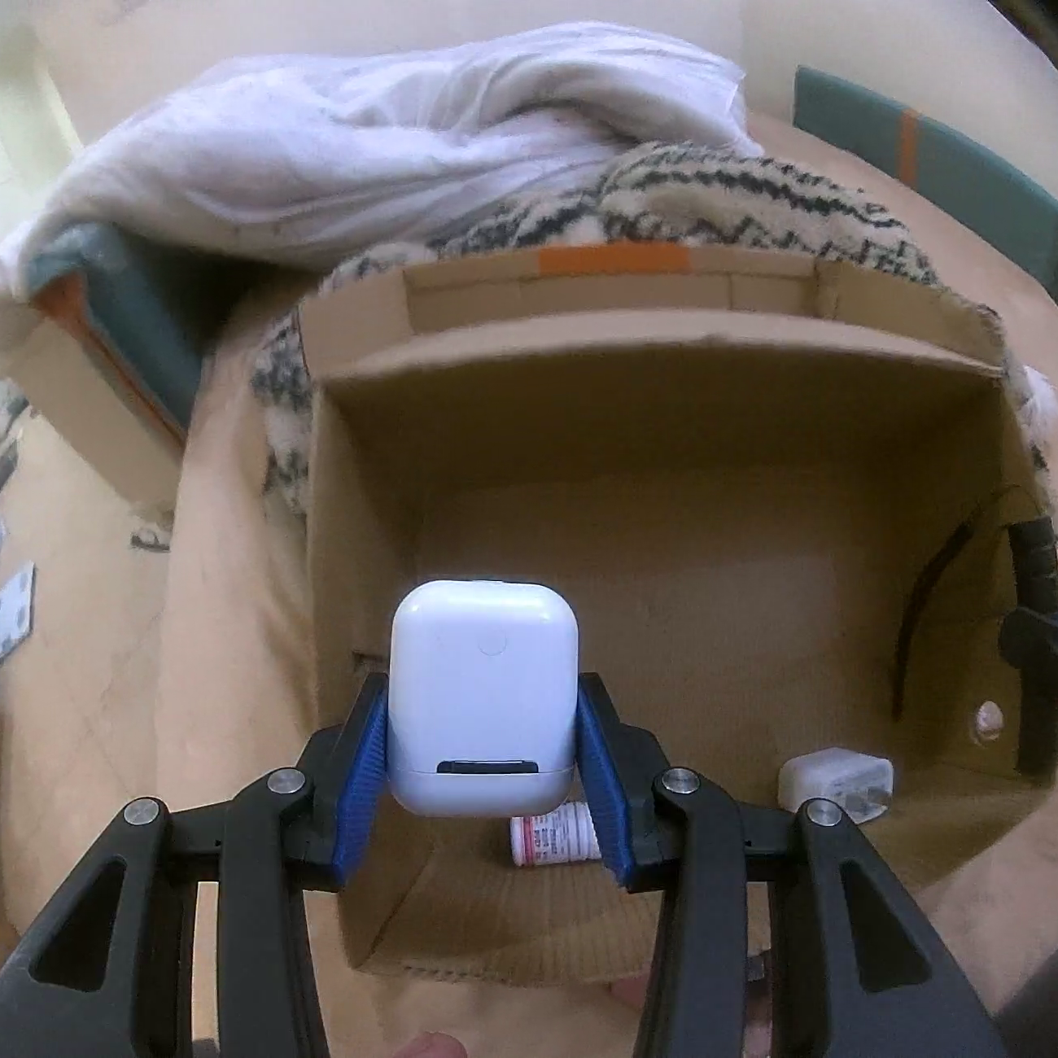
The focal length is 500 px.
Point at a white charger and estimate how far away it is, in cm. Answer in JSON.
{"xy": [485, 655], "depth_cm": 10.5}
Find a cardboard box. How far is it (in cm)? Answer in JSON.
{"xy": [733, 453], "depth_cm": 21.4}
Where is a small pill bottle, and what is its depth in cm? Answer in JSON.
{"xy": [561, 835], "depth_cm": 18.1}
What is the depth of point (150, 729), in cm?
75.7
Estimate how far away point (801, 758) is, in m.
0.190
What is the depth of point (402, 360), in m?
0.147
